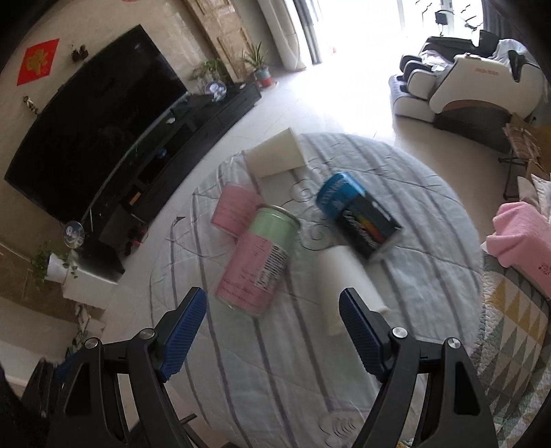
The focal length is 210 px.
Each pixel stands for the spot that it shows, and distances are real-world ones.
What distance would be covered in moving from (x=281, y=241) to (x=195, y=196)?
241mm

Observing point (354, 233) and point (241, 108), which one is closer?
point (354, 233)

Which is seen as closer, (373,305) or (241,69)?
(373,305)

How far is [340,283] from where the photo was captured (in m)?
0.20

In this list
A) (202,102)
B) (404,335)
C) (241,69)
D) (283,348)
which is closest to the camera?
(404,335)

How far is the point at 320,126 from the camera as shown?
1.39 meters

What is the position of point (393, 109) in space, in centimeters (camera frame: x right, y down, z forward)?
(92.9, -97.2, 121.3)

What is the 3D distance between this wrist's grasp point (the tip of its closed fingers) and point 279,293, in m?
0.15

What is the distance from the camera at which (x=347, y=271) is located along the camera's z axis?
0.21m

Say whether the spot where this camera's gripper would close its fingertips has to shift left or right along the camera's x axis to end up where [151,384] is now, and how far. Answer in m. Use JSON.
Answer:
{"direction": "left", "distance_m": 0.040}

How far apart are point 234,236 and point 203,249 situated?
5.9 cm

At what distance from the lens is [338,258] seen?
0.22 m

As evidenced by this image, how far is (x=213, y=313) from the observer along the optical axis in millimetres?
291

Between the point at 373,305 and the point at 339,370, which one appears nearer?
the point at 373,305

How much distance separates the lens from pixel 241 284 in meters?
0.23

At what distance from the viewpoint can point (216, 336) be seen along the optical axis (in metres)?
0.28

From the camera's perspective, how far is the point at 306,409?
0.20 m

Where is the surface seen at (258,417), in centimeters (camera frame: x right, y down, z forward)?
(-1.7, 24.2, 20.6)

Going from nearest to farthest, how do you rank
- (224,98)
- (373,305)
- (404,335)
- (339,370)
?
(404,335)
(373,305)
(339,370)
(224,98)

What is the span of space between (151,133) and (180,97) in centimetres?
38.1

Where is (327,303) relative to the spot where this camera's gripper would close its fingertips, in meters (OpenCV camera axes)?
(0.057, 0.033, 0.080)

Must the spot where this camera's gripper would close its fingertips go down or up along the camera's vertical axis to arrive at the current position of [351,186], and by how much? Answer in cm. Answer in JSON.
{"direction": "up", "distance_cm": 9.7}

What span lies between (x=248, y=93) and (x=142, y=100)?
0.95m

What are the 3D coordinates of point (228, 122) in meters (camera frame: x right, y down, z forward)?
(-0.372, -0.985, 1.623)

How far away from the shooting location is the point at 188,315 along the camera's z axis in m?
0.09

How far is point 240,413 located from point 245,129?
1.82m

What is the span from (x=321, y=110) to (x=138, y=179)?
1500 mm
